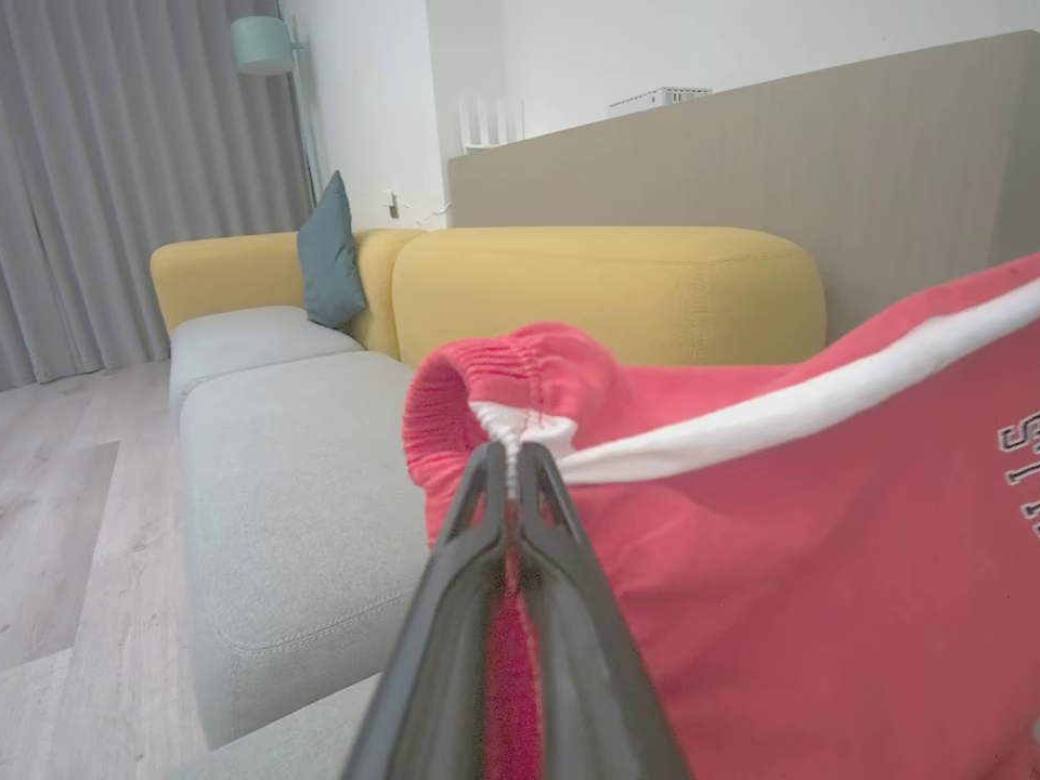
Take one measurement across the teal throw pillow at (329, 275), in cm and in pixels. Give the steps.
True size: about 43.4 cm
Opposite edges: (317, 203), (339, 327)
Apparent size = sqrt((339 - 317)^2 + (327 - 203)^2) = 126 px
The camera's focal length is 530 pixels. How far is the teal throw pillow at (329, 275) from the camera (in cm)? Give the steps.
Depth = focal length * true size / apparent size = 530 * 43.4 / 126 = 182.6 cm
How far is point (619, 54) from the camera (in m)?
1.411
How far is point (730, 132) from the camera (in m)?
0.887
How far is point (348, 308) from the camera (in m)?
1.796
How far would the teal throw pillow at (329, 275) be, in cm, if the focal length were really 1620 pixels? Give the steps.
Depth = focal length * true size / apparent size = 1620 * 43.4 / 126 = 558.0 cm
